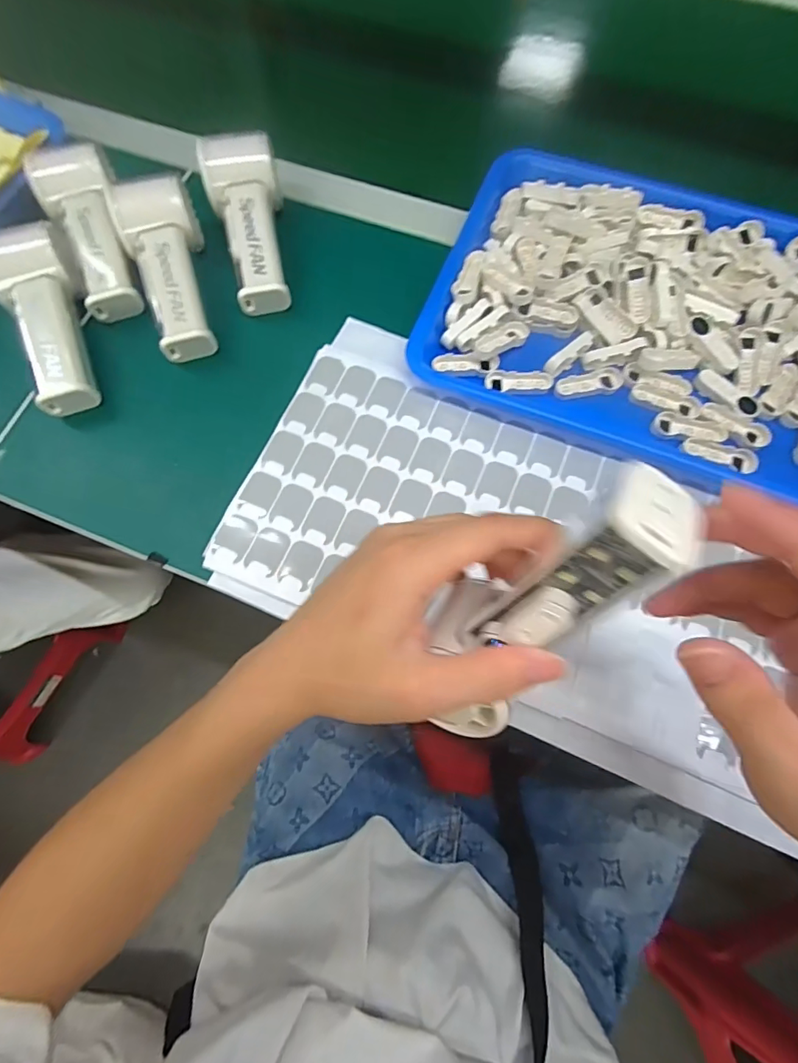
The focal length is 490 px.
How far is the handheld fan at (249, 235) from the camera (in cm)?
40.6
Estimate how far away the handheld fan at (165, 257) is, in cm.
39.9
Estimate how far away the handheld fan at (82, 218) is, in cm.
40.7
